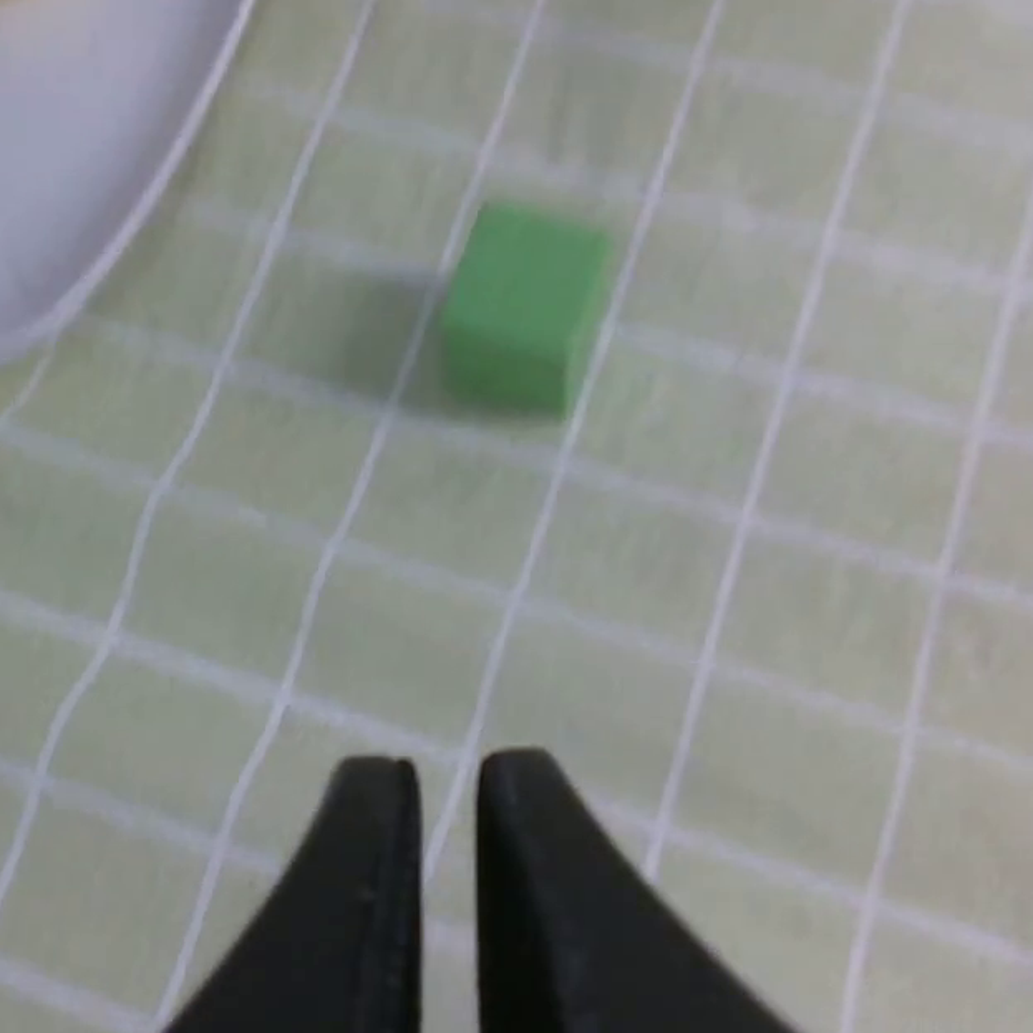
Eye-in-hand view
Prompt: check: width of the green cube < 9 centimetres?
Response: Yes.

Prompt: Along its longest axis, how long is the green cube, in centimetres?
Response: About 5.5 centimetres, I think.

